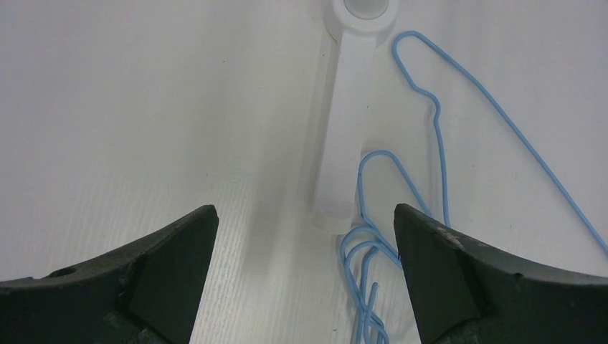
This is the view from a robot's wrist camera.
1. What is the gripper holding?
Nothing, it's open.
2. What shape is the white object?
It is a long, straight bar with a rounded end.
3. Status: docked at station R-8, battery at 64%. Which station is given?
R-8
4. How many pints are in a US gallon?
8 pints
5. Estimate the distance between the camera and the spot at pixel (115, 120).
247 millimeters
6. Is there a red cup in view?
No, there isn't.
